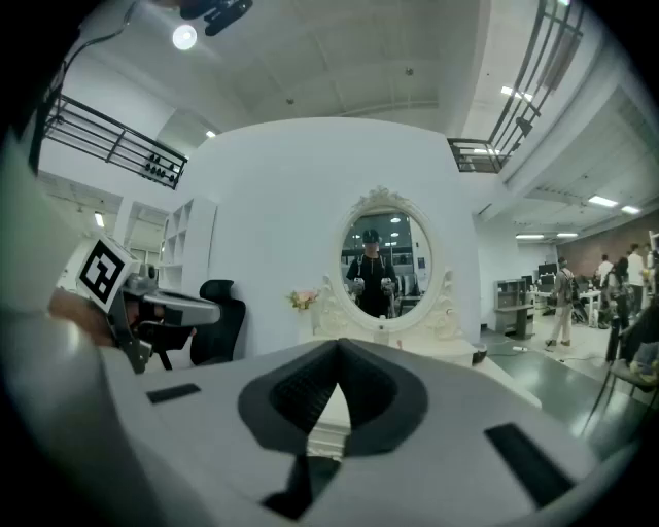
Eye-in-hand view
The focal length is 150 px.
Operator: Where along the depth axis is the spot at pixel column 334, row 221, counting from the camera? Tell me briefly.
Robot: Estimated at 0.851m.
Operator: Tell me if the spot at pixel column 425, row 274 is nearer to the camera than 1m.
Robot: Yes.
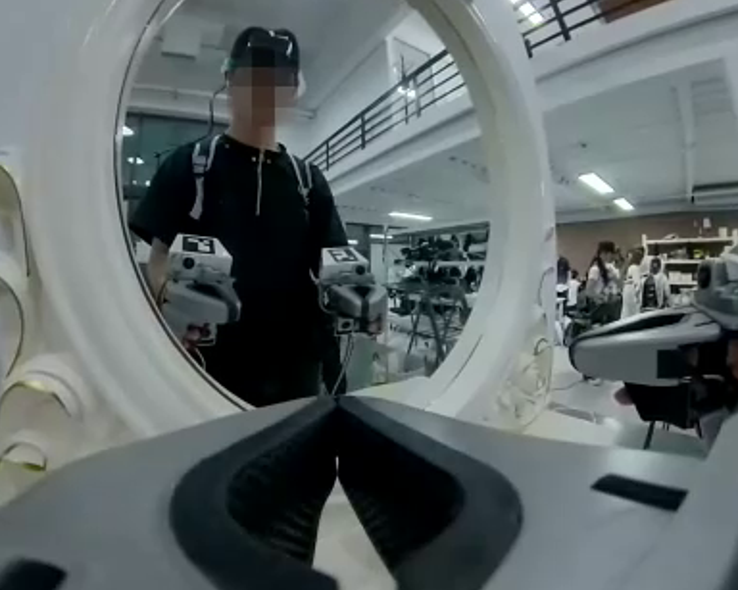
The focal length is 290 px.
Operator: Where along the depth axis is the spot at pixel column 585, row 356, counting from the camera? Tell me briefly.
Robot: Estimated at 0.189m.
Operator: Tell me if the spot at pixel column 66, row 327 is nearer to the camera than 0.09m.
Robot: No.
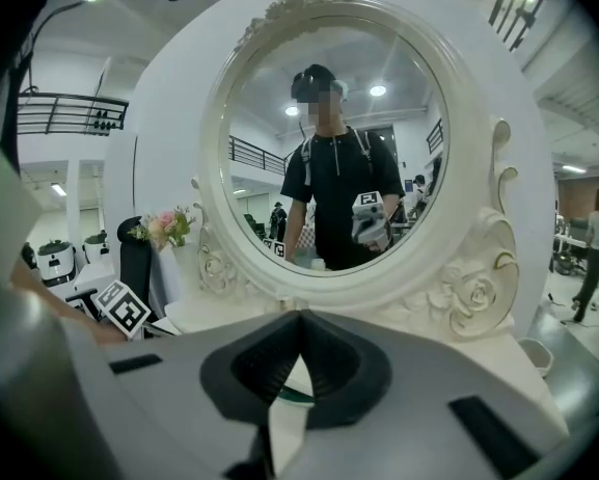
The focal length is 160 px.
Operator: Where along the depth axis is the spot at pixel column 223, row 243, counting from the camera? Tell me briefly.
Robot: Estimated at 0.323m.
Operator: Tell me if the spot at pixel column 392, row 327 is nearer to the camera than 0.39m.
Robot: Yes.
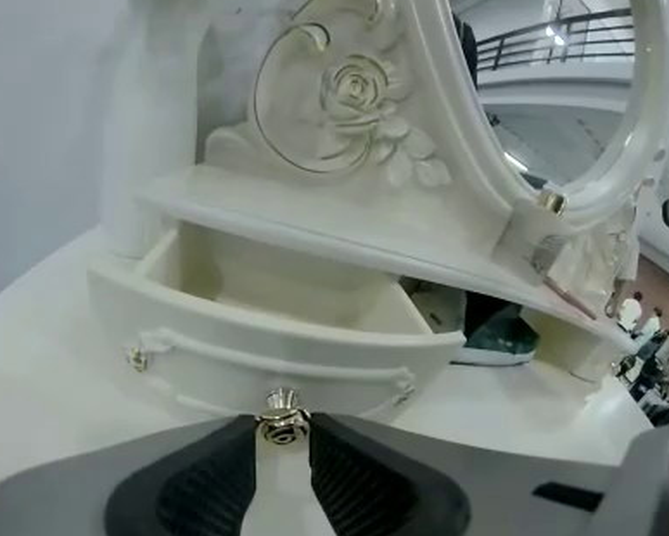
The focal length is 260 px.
Operator: Where along the depth axis is the spot at pixel column 341, row 237, counting from the camera? Tell me briefly.
Robot: Estimated at 0.146m.
Operator: Tell me if the spot at pixel column 73, row 414 is nearer to the camera than 0.04m.
Robot: No.
